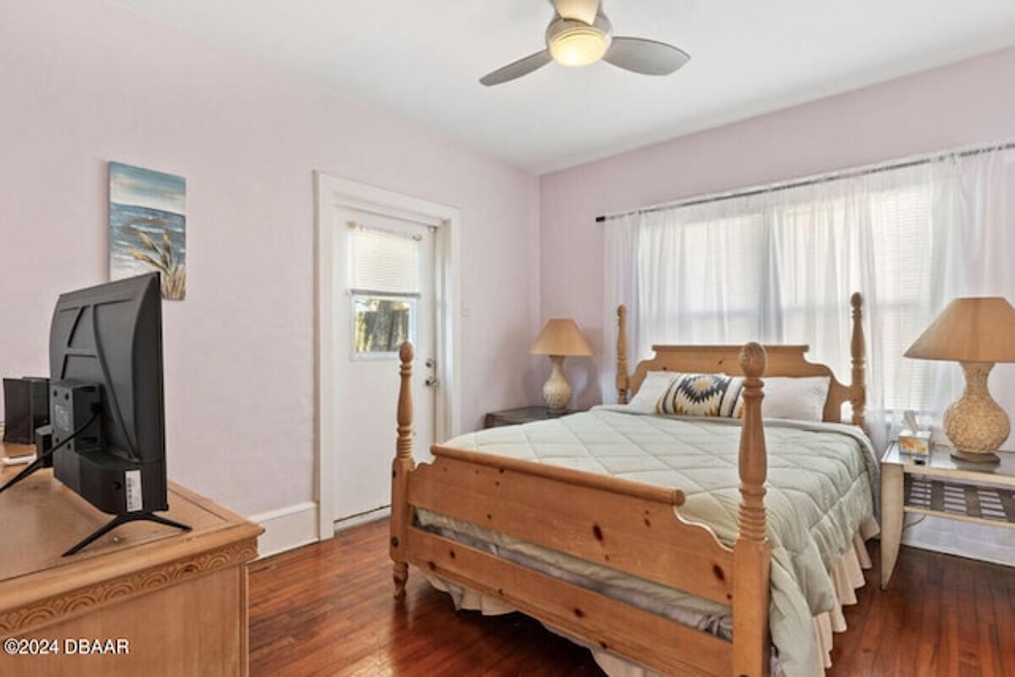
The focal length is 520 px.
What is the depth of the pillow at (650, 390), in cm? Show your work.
Opposite edges: (665, 371), (638, 412)
True span ≈ 31.1 cm
Span in pixels = √((665 - 638)² + (412 - 371)²) = 49 px
Depth = focal length × true span / span in pixels = 520 × 31.1 / 49 = 330.0 cm
